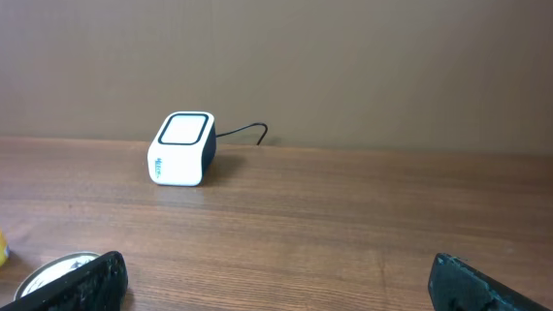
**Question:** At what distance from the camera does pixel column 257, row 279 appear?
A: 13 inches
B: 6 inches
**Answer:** A

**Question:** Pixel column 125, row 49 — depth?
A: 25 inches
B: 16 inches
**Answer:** A

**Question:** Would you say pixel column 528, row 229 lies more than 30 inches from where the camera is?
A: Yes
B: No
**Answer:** B

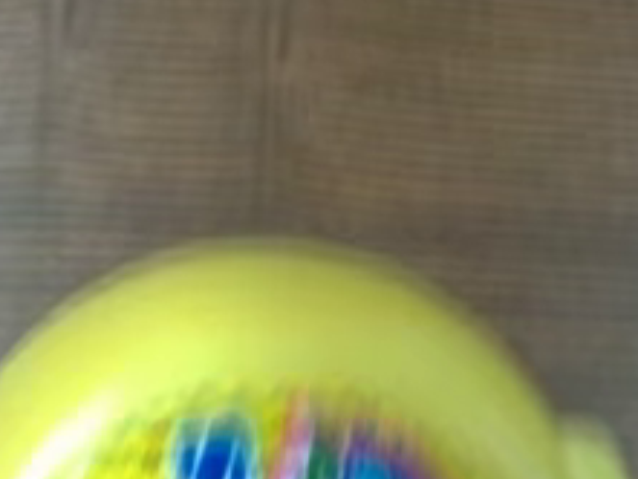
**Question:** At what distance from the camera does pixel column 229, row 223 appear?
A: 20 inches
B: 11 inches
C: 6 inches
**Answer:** C

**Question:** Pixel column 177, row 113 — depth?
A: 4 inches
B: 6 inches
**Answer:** B

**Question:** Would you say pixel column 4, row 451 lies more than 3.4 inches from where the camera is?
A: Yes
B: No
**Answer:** B

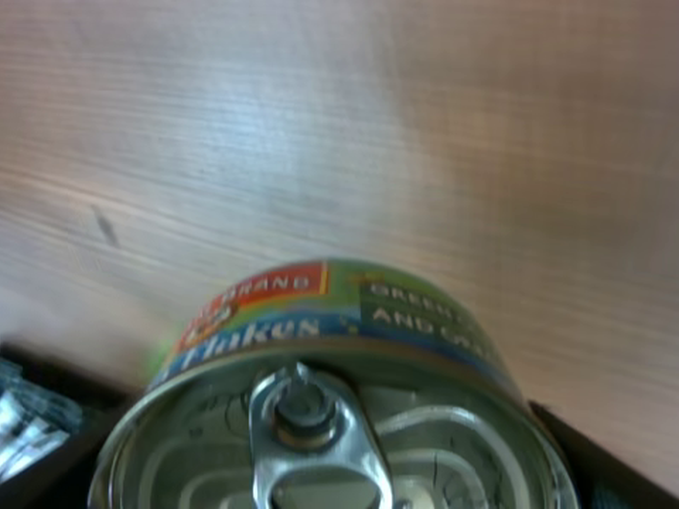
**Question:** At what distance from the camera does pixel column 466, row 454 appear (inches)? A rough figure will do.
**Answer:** 3 inches

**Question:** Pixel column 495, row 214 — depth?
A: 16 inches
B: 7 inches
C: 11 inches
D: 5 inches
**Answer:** D

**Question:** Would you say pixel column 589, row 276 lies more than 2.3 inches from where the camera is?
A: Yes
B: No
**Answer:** A

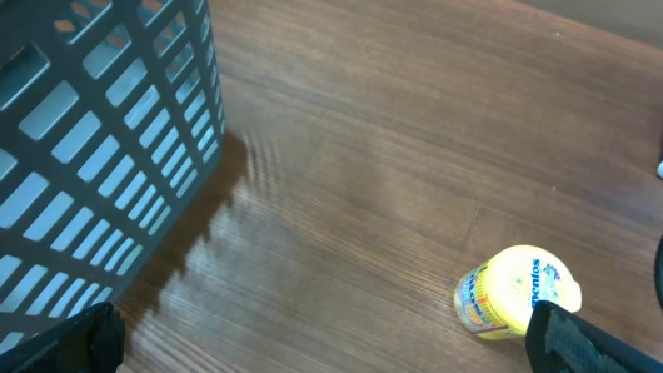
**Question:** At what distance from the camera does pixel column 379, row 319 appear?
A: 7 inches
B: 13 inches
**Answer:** B

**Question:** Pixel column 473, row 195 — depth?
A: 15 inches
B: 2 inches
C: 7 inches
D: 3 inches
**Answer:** A

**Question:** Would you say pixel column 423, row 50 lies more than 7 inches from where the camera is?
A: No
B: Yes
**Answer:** B

